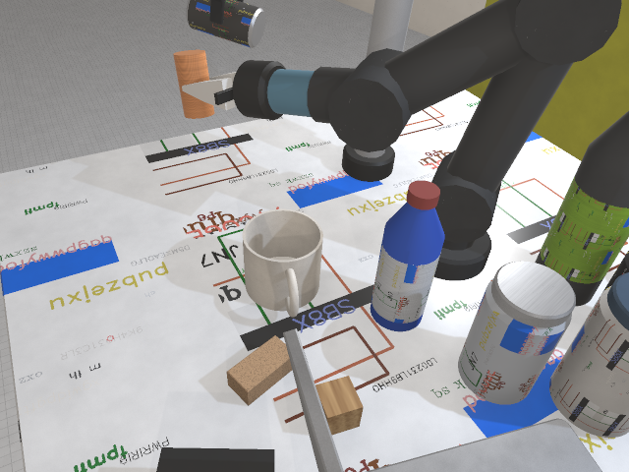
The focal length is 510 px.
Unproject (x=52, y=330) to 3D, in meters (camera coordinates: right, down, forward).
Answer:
(-0.283, 0.102, 0.553)

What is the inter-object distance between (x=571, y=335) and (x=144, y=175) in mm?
618

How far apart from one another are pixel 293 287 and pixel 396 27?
36.3 cm

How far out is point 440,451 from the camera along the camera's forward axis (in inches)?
18.10

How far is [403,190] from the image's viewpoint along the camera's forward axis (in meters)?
0.781

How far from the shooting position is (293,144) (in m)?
0.866

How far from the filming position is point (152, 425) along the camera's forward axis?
0.478 m

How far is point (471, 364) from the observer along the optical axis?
0.502 metres

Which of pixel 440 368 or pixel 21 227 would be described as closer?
pixel 440 368

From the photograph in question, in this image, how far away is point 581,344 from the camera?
464 millimetres

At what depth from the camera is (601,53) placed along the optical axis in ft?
2.794

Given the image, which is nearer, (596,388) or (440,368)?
(596,388)

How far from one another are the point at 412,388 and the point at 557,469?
14.3 centimetres

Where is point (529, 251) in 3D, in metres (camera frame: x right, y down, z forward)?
(0.289, 0.021, 0.689)

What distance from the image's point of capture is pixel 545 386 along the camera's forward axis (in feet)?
1.738

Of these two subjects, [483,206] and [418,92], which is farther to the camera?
[483,206]

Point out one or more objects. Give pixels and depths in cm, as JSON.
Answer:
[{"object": "jar", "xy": [515, 331], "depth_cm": 43.9}, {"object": "mug", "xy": [282, 244], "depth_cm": 63.8}, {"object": "cylinder", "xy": [190, 75], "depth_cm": 64.6}, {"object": "block", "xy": [340, 404], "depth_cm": 46.5}]

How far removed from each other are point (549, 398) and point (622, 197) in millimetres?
215
